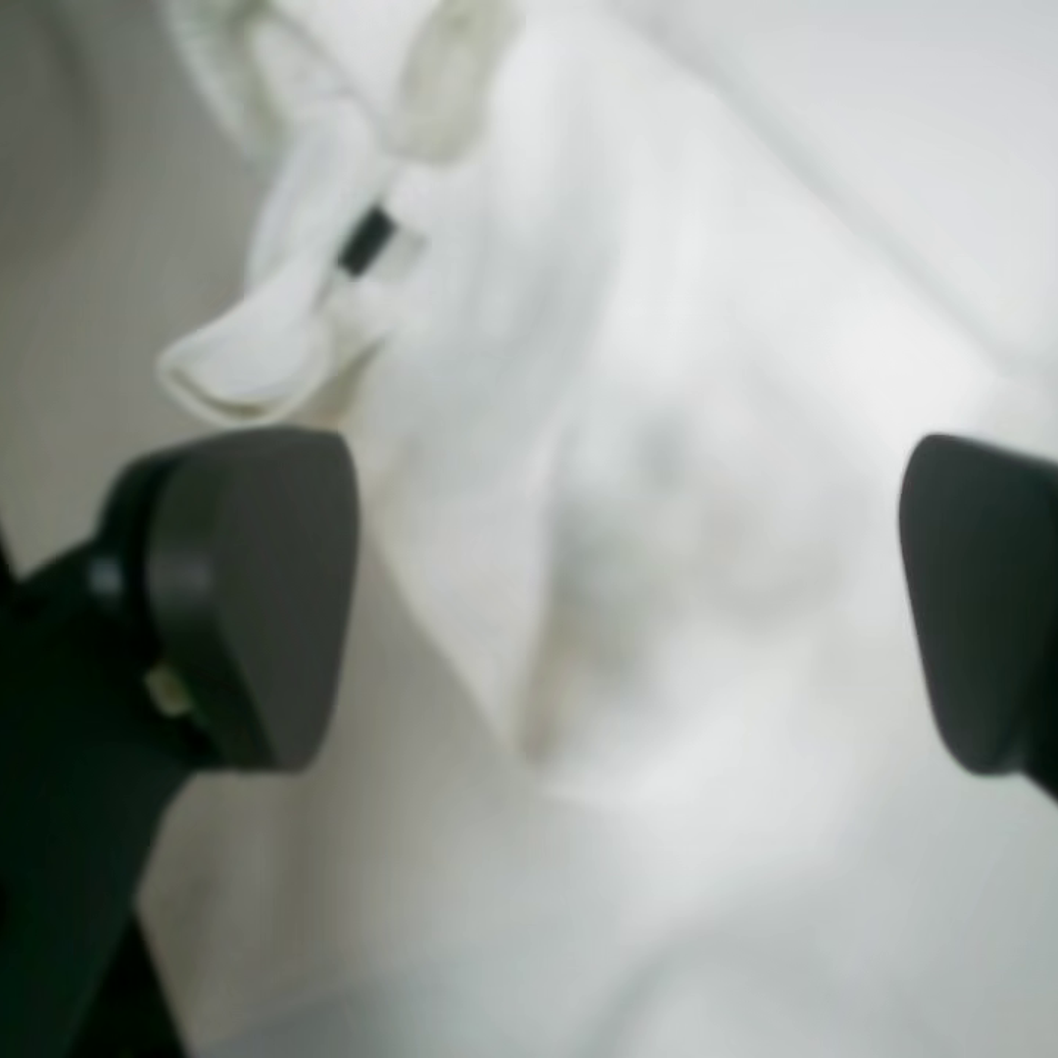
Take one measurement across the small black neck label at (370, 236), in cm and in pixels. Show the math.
Actual span ≈ 2.8 cm
Edges: (345, 271), (387, 214)
Apparent span = √((387 - 345)² + (271 - 214)²) = 71 px
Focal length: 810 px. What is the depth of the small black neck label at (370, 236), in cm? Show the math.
Depth = focal length × actual span / apparent span = 810 × 2.8 / 71 = 31.9 cm
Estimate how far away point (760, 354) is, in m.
0.269
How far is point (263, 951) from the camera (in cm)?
25.2
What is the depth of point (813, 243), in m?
0.279
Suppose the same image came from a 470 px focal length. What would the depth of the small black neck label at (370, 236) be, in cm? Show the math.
Depth = focal length × actual span / apparent span = 470 × 2.8 / 71 = 18.5 cm
